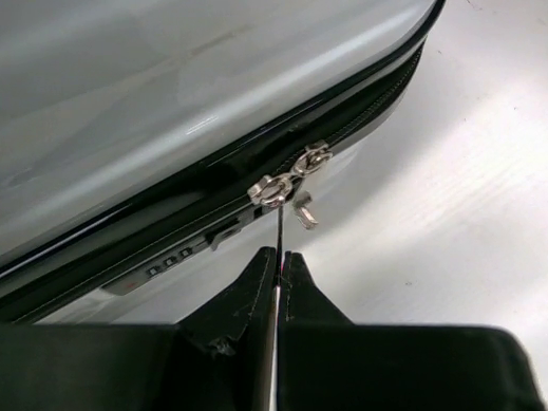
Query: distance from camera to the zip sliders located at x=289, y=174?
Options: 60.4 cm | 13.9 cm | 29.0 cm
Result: 13.9 cm
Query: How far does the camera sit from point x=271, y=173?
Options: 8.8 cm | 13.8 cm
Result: 13.8 cm
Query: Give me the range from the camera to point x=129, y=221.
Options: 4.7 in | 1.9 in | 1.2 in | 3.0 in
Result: 4.7 in
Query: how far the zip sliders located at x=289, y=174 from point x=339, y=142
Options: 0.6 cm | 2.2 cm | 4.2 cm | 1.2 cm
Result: 2.2 cm
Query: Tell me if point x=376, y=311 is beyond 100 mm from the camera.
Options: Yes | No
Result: Yes
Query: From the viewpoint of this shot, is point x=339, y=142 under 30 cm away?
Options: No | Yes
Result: Yes
